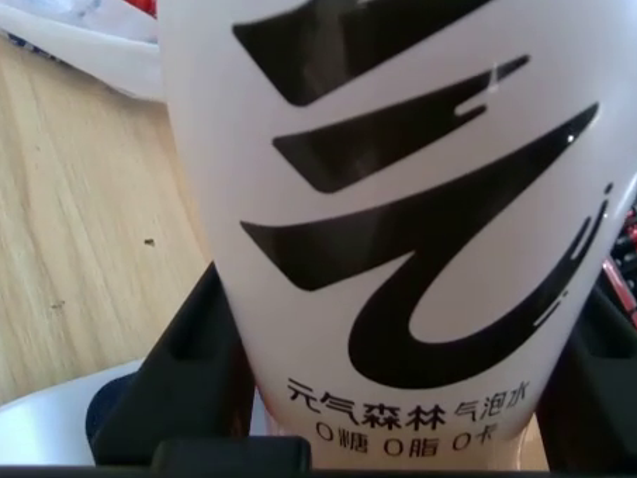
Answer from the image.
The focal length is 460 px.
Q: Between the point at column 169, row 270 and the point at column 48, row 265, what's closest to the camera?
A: The point at column 48, row 265.
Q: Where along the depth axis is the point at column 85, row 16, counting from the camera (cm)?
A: Roughly 21.9 centimeters.
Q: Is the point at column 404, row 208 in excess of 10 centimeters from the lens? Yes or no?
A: No.
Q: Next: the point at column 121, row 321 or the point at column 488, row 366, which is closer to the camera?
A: The point at column 488, row 366.
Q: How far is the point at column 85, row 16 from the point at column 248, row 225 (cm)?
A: Roughly 20.8 centimeters.
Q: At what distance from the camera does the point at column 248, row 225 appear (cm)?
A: Roughly 6.3 centimeters.
